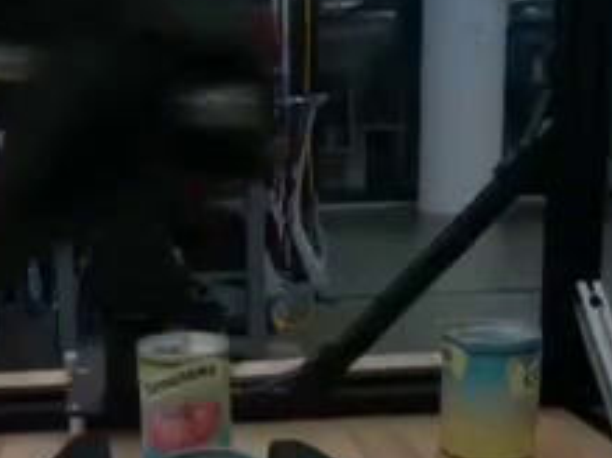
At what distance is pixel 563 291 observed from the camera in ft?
2.659

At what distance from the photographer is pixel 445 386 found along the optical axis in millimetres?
691

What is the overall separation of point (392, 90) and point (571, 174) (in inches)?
181.17

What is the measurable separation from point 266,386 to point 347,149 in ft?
14.940

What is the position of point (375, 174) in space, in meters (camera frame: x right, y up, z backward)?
(0.362, 0.295, -5.337)

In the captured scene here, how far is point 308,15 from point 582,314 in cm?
454.8

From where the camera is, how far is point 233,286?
347.7 centimetres

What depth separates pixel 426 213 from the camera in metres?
5.464

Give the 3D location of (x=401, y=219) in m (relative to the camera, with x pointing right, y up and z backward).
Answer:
(0.512, 0.044, -5.428)

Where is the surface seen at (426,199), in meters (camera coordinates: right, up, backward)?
(0.649, 0.153, -5.433)

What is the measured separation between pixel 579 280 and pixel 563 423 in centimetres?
11.8

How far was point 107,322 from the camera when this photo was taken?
74.1cm

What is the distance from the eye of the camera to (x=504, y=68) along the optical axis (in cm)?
544.7

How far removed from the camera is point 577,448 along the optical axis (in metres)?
0.723

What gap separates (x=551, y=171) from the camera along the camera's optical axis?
793mm

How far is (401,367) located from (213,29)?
2.235 feet

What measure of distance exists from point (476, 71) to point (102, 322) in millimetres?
4897

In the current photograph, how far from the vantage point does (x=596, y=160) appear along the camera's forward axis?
0.790 metres
